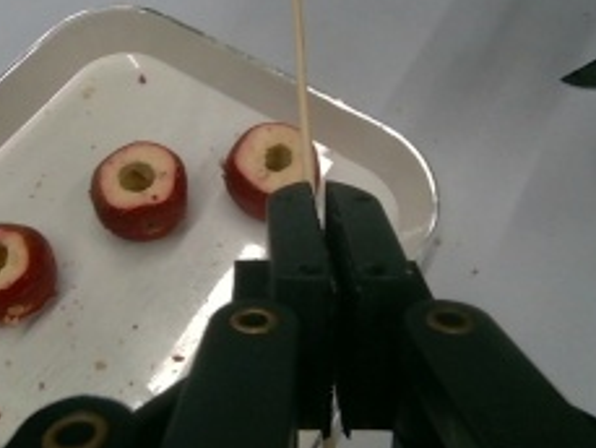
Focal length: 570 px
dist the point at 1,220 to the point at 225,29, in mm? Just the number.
115
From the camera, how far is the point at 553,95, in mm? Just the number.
227
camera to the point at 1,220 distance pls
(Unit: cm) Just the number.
17.8
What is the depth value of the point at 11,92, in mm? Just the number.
187
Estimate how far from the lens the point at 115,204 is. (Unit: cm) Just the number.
16.2
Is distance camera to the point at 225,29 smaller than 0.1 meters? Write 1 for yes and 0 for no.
0
